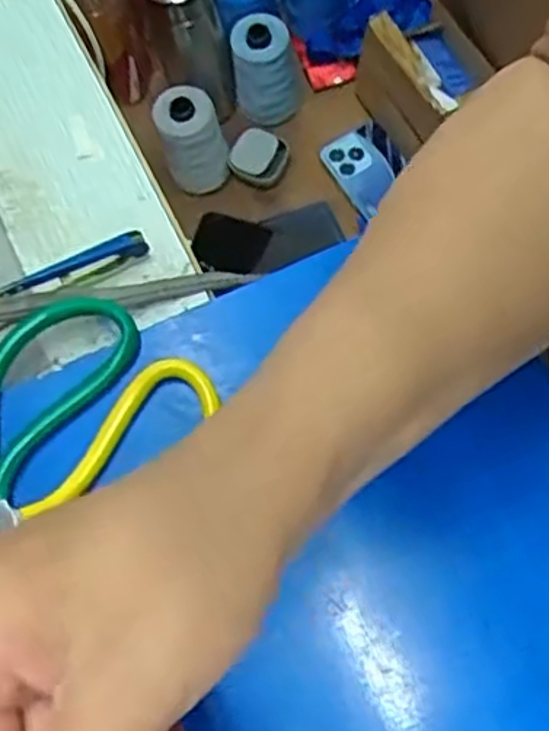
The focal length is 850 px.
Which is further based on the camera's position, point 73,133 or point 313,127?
point 313,127

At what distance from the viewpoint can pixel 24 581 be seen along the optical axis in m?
0.206

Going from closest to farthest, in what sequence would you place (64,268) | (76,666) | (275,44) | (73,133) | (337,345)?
1. (76,666)
2. (337,345)
3. (64,268)
4. (73,133)
5. (275,44)

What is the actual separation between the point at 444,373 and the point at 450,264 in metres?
0.036

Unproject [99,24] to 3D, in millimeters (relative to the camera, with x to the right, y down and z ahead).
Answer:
(-172, -336, 849)

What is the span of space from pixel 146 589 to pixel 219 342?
0.736ft

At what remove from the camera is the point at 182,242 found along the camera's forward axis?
0.461 m

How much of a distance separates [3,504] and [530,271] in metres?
0.253

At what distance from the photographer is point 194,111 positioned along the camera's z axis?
32.27 inches

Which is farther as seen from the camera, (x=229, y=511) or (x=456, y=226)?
(x=456, y=226)

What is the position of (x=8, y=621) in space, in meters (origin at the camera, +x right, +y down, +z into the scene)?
(-0.063, 0.060, 0.205)

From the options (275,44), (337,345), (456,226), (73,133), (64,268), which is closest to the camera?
(337,345)

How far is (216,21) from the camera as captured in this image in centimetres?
80.3

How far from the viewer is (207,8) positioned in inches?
30.85

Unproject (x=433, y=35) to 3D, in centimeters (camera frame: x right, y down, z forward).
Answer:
(16.3, -33.9, 86.5)

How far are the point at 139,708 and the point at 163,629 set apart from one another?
1.8 cm

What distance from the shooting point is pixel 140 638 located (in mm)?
201

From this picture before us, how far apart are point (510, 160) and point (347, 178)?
2.017ft

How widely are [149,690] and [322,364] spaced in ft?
0.331

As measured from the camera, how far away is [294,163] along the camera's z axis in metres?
0.902

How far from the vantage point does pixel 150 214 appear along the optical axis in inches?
18.28

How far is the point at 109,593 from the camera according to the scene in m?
0.201
